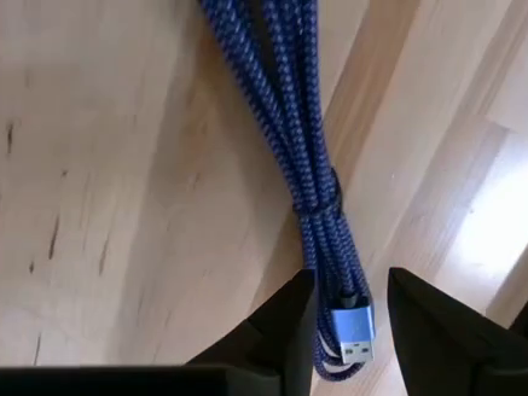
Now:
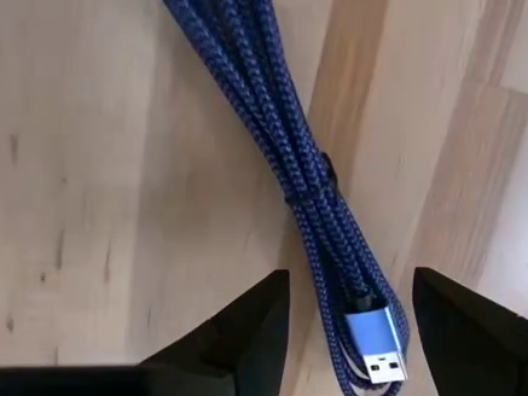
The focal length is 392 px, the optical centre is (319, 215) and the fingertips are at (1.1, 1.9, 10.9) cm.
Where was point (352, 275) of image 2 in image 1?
[342, 278]
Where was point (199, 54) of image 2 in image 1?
[233, 67]
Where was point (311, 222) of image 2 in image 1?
[315, 232]
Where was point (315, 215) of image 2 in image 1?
[320, 227]
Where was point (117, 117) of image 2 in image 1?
[130, 117]
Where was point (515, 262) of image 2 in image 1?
[466, 262]
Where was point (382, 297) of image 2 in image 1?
[364, 293]
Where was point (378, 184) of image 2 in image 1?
[372, 192]
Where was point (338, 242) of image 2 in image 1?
[337, 250]
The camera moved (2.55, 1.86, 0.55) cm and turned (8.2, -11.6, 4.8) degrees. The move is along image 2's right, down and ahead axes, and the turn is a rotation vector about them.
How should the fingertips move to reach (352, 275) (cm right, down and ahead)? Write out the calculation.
Match in image 1: (342, 278)
Lens distortion: small
With the camera's turn undone = (342, 278) rotated by (-8.2, 11.6, -4.8) degrees = (434, 335)
Disparity in x = 434 - 352 = 82 px
Pixels from centre = 434 - 319 = 115 px
Depth = (focal length * move right - pixels from centre * move ahead) / disparity = (392 * 2.55 - 115 * 0.55) / 82 = (999.6 - 63.25) / 82 = 936.35 / 82 = 11.4 cm
Right of the camera = (x - centre x) * depth / focal length = (352 - 319) * 11.4 / 392 = 1.0 cm
Down from the camera = (y - centre y) * depth / focal length = (275 - 215) * 11.4 / 392 = 1.7 cm
From the fingertips = (right, down, depth) - fingertips = (1.0, 1.7, 11.4) - (1.1, 1.9, 10.9) = (-0.1, -0.2, 0.5) cm
Between the fingers? yes
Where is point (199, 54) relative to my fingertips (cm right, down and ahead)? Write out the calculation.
Match in image 1: (233, 67)
Lens distortion: small
With the camera's turn undone = (233, 67) rotated by (-8.2, 11.6, -4.8) degrees = (307, 135)
Disparity in x = 307 - 199 = 108 px
Pixels from centre = 307 - 319 = -12 px
Depth = (focal length * move right - pixels from centre * move ahead) / disparity = (392 * 2.55 - (-12) * 0.55) / 108 = (999.6 - (-6.6)) / 108 = 1006.2 / 108 = 9.3 cm
Right of the camera = (x - centre x) * depth / focal length = (199 - 319) * 9.3 / 392 = -2.8 cm
Down from the camera = (y - centre y) * depth / focal length = (54 - 215) * 9.3 / 392 = -3.8 cm
From the fingertips = (right, down, depth) - fingertips = (-2.8, -3.8, 9.3) - (1.1, 1.9, 10.9) = (-3.9, -5.7, -1.6) cm
Between the fingers? no
